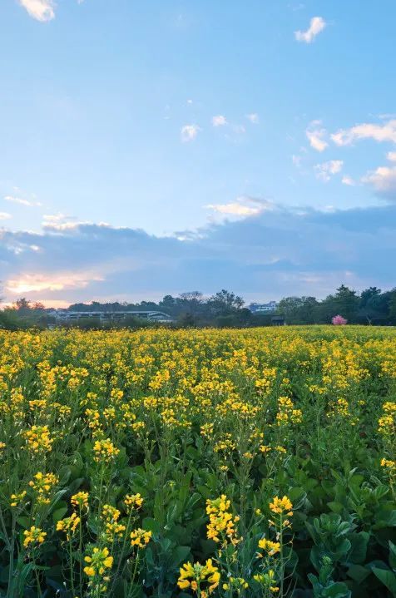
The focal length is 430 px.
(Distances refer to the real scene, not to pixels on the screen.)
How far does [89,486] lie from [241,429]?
1.27m

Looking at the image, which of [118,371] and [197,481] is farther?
[118,371]

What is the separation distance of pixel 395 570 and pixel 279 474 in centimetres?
92

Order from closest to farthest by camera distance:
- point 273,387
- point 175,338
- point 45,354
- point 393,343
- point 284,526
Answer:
point 284,526 < point 273,387 < point 45,354 < point 393,343 < point 175,338

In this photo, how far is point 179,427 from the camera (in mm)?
4242

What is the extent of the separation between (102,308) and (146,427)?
157 ft

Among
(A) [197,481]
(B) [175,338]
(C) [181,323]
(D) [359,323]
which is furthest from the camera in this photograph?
(D) [359,323]

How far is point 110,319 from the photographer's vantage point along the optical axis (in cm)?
3150

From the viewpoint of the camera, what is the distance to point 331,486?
9.72 feet

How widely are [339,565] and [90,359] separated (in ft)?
23.3

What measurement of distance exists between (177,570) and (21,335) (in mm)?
11802

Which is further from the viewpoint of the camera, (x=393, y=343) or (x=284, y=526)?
(x=393, y=343)

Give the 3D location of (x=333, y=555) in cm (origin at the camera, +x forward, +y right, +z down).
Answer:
(238, 74, 141)

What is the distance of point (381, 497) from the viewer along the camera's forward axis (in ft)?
9.50

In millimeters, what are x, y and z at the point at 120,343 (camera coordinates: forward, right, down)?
(12516, -2245, 1297)

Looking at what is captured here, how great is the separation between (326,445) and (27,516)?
264 cm

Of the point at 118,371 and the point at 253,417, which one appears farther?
the point at 118,371

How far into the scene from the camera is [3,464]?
130 inches

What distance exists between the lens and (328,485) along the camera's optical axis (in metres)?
2.96

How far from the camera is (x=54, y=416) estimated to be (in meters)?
4.32

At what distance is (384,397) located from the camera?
7.09 m

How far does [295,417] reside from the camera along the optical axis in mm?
4418

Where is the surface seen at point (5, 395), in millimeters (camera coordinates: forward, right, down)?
(5078, -2255, 1130)
